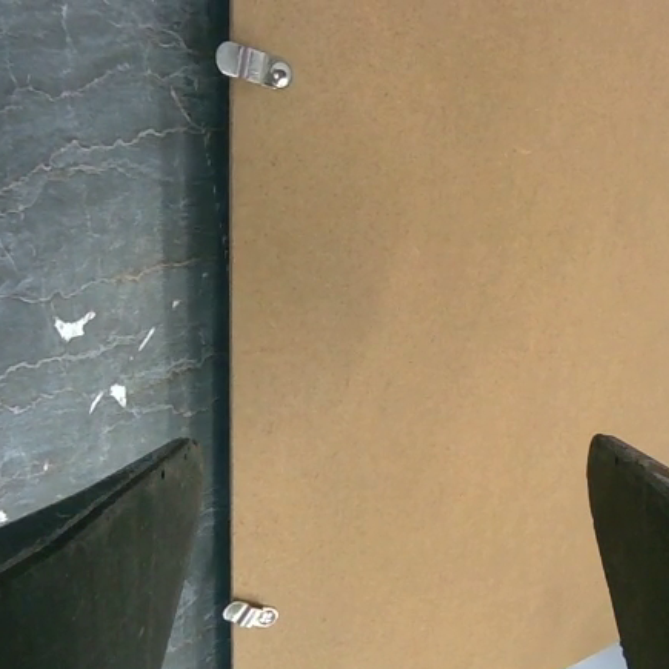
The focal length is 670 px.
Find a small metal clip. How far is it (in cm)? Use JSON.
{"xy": [243, 62], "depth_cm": 17.3}
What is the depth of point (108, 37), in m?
0.156
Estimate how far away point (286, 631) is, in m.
0.246
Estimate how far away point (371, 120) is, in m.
0.201
